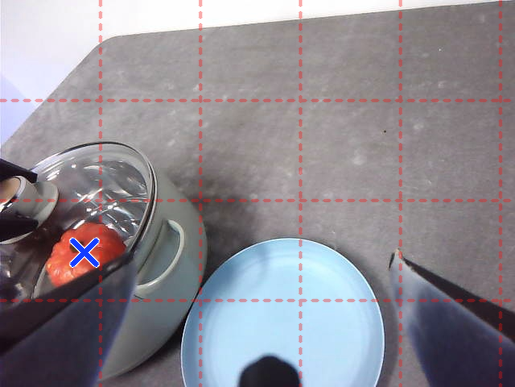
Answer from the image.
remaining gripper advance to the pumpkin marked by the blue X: 215 mm
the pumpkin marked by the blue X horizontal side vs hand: Left
